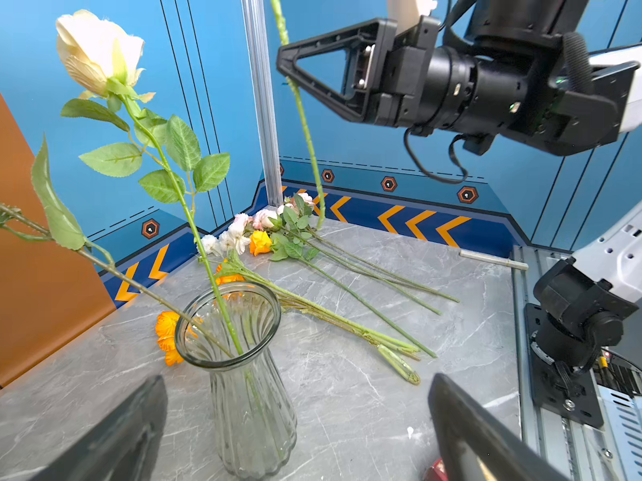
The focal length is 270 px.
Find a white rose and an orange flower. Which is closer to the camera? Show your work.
White rose: pixel (87, 37), depth ≈ 23.9 cm
Orange flower: pixel (261, 243), depth ≈ 70.1 cm
Comparison: 23.9 < 70.1
Closer: white rose
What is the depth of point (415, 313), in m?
0.52
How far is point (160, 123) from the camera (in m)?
0.28
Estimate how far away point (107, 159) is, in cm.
27.2
